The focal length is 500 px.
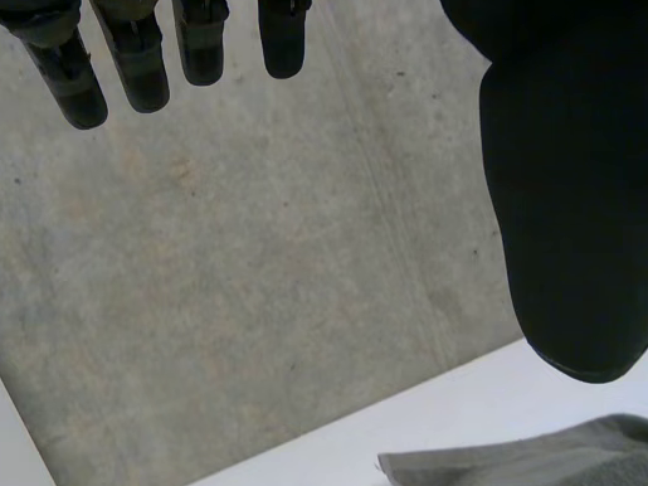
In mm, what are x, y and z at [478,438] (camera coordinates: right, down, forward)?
(174, 222, 554)

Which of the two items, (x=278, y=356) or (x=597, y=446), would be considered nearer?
(x=597, y=446)

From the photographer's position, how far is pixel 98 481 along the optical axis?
65.4cm

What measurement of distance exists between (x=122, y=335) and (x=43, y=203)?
7.82 inches

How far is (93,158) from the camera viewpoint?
2.039ft

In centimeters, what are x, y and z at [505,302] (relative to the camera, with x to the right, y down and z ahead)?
(27.1, 9.1, 75.0)

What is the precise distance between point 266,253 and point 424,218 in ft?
0.76

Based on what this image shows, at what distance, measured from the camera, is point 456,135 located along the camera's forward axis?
71.2cm

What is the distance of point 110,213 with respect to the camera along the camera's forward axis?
24.81 inches

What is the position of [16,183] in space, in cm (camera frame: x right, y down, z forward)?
(-38.9, -7.6, 60.9)

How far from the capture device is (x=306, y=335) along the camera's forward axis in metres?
0.69

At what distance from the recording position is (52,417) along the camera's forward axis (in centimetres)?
63.6

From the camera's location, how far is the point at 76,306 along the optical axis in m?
0.63

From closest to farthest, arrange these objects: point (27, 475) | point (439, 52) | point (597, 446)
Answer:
1. point (597, 446)
2. point (27, 475)
3. point (439, 52)

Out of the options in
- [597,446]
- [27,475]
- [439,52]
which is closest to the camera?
[597,446]

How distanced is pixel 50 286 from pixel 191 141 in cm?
26.4

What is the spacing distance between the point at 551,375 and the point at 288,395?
34.8 centimetres

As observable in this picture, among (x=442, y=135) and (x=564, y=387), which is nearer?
(x=564, y=387)

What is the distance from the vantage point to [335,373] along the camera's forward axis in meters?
0.71

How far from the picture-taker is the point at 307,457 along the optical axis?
2.096ft

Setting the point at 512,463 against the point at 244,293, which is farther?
the point at 244,293

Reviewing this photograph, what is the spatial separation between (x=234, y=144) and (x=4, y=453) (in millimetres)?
473

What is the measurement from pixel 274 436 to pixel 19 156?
50.7cm
